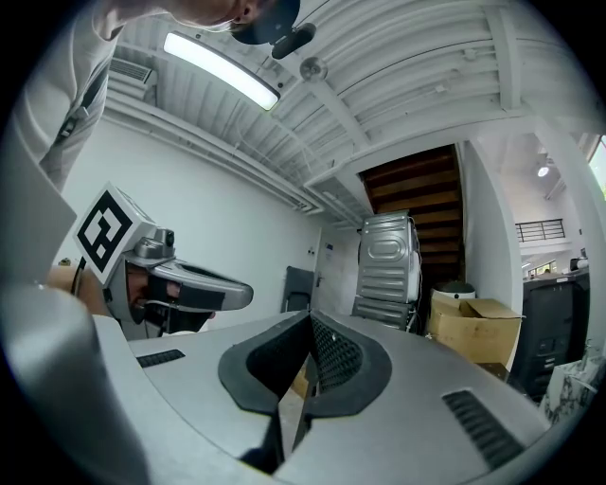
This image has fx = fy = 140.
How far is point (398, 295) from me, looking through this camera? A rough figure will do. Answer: Close to 1.0 m.
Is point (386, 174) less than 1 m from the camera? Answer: No.
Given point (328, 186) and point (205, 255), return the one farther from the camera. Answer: That would be point (328, 186).
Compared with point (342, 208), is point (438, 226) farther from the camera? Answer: No.
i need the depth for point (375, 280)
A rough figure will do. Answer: 1.2 m from the camera.
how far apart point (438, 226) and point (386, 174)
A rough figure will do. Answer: The distance is about 1.1 m.
